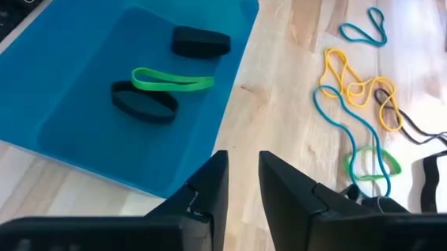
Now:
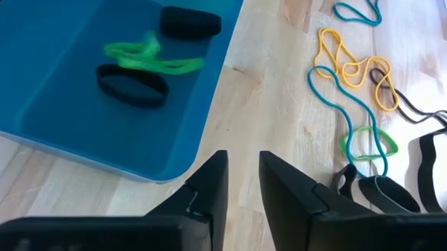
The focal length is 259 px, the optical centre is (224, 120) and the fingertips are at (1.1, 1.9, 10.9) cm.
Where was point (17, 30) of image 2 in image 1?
[41, 50]
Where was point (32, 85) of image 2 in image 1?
[49, 101]
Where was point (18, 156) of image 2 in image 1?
[33, 168]
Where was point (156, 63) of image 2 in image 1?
[167, 80]
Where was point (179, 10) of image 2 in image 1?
[190, 30]
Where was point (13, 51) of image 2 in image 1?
[35, 69]
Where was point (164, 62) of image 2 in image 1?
[175, 79]
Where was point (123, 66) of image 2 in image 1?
[136, 83]
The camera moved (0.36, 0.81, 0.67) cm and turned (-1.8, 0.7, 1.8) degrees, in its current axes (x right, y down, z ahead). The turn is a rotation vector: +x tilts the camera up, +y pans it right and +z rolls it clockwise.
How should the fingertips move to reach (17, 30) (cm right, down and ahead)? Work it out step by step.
Match in image 1: (41, 50)
Lens distortion: small
Without the rotation = (41, 50) rotated by (1.8, -0.7, -1.8) degrees = (32, 46)
Disparity in y = 46 - 30 = 16 px
Pixels from centre = 46 - 120 = -74 px
Depth = (focal length × move down - pixels from centre × move ahead) / disparity = (259 × 0.81 - (-74) × 0.67) / 16 = (209.79 - (-49.58)) / 16 = 259.37 / 16 = 16.2 cm
Right of the camera ≈ -13.1 cm
Down from the camera ≈ -5.7 cm
Offset = (right, down, depth) - fingertips = (-13.1, -5.7, 16.2) - (1.1, 1.9, 10.9) = (-14.2, -7.6, 5.3) cm
Is that point where the fingertips would close? no
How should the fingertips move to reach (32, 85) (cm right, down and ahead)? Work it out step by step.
Match in image 1: (49, 101)
Lens distortion: small
Without the rotation = (49, 101) rotated by (1.8, -0.7, -1.8) degrees = (43, 98)
Disparity in y = 98 - 85 = 13 px
Pixels from centre = 98 - 120 = -22 px
Depth = (focal length × move down - pixels from centre × move ahead) / disparity = (259 × 0.81 - (-22) × 0.67) / 13 = (209.79 - (-14.74)) / 13 = 224.53 / 13 = 17.3 cm
Right of the camera ≈ -13.0 cm
Down from the camera ≈ -2.4 cm
Offset = (right, down, depth) - fingertips = (-13.0, -2.4, 17.3) - (1.1, 1.9, 10.9) = (-14.1, -4.3, 6.4) cm
Is that point where the fingertips would close? no
